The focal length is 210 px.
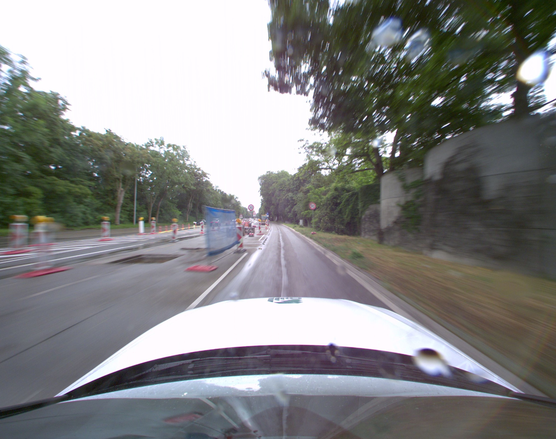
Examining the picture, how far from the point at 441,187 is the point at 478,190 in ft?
3.89

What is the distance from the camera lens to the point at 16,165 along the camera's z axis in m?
17.7

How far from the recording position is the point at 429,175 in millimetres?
8313

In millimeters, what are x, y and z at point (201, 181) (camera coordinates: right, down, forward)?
(-21445, -9609, 55458)

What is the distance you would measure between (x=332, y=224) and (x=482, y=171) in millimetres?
15492

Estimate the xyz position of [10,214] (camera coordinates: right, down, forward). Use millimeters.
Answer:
(-24463, -299, 18753)

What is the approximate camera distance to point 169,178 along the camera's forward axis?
1546 inches

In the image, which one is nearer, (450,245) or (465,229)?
(465,229)

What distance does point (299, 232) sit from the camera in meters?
22.2

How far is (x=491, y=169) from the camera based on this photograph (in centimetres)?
610

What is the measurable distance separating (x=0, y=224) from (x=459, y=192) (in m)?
33.4

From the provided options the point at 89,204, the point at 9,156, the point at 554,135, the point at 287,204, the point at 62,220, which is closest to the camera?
the point at 554,135

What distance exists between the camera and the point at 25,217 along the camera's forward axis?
20.5 meters

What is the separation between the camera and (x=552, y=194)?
17.3 ft

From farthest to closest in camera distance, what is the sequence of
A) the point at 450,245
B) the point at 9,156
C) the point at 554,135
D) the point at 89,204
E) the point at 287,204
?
the point at 287,204, the point at 89,204, the point at 9,156, the point at 450,245, the point at 554,135

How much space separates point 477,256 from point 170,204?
49936mm

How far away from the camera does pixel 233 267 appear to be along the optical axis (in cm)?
663

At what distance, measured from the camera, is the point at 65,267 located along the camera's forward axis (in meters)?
6.42

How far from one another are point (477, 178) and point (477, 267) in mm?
2665

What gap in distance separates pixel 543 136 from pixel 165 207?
164 ft

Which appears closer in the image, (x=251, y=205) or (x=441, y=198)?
(x=441, y=198)

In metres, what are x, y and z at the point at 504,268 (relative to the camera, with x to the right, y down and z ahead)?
(6.19, 1.38, 5.79)

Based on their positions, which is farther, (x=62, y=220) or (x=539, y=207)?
(x=62, y=220)
